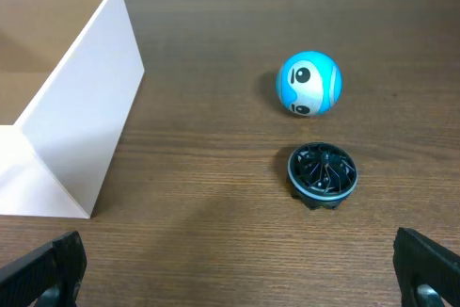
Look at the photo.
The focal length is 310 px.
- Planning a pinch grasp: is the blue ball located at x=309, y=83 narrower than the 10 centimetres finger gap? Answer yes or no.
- yes
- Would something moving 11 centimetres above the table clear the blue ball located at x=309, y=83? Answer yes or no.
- yes
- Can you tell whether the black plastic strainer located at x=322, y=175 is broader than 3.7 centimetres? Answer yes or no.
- yes
